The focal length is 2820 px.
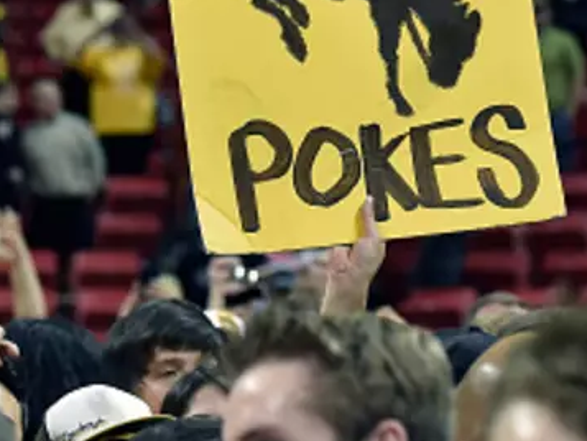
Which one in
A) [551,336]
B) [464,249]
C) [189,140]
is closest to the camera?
[551,336]

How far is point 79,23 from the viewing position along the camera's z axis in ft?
61.3

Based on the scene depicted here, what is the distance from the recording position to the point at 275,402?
3.72 metres

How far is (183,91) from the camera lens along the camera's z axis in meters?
6.91

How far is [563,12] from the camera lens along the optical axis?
20.1 m

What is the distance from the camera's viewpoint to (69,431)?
5.49 m

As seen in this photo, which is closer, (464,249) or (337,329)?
(337,329)

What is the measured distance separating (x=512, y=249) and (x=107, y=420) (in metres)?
12.3

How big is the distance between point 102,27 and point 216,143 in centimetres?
1174

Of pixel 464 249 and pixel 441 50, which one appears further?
pixel 464 249

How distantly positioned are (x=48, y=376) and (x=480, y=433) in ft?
9.06

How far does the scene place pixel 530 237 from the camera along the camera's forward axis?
58.3 ft

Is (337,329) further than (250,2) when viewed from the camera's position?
No

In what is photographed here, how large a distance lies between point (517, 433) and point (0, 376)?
2.94 meters

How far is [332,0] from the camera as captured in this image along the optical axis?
703 cm

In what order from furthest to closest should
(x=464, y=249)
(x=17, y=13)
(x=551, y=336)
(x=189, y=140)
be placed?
(x=17, y=13) > (x=464, y=249) > (x=189, y=140) > (x=551, y=336)

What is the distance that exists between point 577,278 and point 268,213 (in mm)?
10485

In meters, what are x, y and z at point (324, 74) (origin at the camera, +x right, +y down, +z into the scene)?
(0.08, -0.36, 6.91)

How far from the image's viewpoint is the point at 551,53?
62.0 feet

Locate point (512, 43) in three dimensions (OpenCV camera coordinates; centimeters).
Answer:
(55, -44, 701)

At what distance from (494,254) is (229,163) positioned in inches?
429

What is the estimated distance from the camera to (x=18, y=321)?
7.01 meters

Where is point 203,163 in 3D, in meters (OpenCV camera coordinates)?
(-0.22, -0.14, 6.73)
